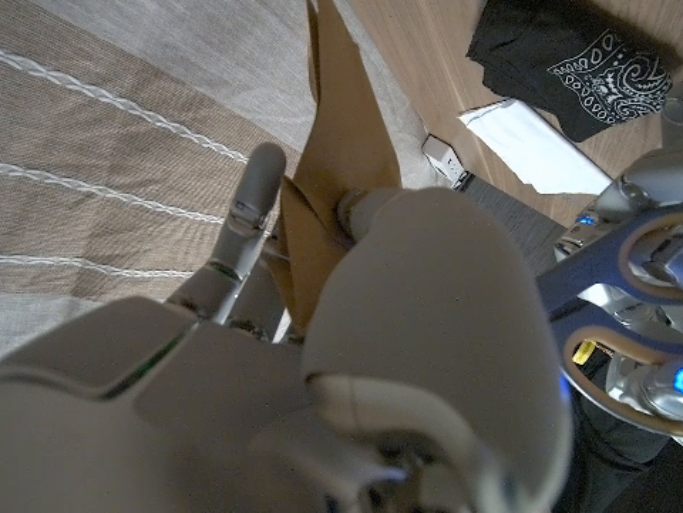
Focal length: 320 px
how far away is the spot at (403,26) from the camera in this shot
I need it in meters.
The depth is 0.46 meters.
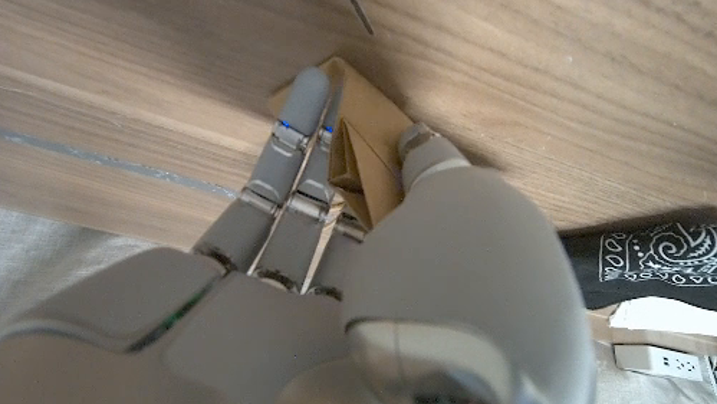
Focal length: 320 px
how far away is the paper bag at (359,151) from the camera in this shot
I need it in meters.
The depth is 0.12 meters.
